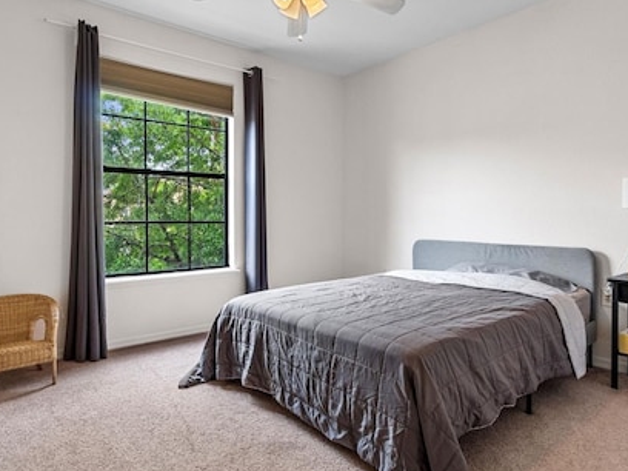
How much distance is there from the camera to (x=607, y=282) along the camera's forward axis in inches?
134

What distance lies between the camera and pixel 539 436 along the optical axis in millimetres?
2492

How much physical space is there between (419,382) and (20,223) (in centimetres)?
314

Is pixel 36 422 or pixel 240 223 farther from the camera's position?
pixel 240 223

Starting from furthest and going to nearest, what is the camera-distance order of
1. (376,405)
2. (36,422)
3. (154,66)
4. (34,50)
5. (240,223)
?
(240,223)
(154,66)
(34,50)
(36,422)
(376,405)

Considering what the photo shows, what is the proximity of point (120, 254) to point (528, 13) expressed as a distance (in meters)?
4.15

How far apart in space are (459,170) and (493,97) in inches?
28.8

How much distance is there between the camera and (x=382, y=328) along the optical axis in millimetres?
2387

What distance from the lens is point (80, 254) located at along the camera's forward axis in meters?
3.61

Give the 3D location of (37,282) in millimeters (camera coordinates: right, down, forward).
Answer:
(-2151, 355, 3558)

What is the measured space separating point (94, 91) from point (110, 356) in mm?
2163

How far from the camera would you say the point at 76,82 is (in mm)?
3550

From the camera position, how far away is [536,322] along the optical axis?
2773 millimetres

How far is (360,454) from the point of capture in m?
2.19

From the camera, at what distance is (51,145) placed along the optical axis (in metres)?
3.56

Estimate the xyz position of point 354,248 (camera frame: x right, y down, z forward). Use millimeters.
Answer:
(496, 146, 5594)

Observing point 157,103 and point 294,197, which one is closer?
point 157,103

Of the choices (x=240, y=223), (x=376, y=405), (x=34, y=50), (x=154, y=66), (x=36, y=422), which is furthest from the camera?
(x=240, y=223)

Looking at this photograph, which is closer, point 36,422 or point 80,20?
point 36,422

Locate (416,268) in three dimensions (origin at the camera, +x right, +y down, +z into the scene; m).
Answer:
(1.06, 0.33, 4.74)

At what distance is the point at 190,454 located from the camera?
7.64 feet

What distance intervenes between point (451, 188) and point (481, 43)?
1378 mm

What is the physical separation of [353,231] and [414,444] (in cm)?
373
